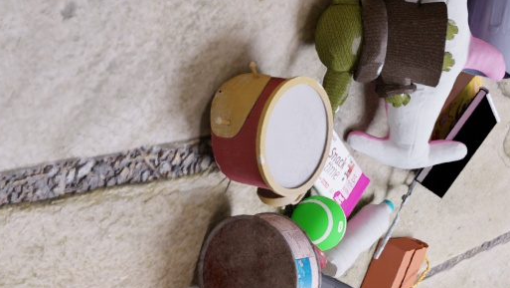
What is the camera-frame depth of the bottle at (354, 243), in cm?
119.3
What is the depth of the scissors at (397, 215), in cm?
125.9
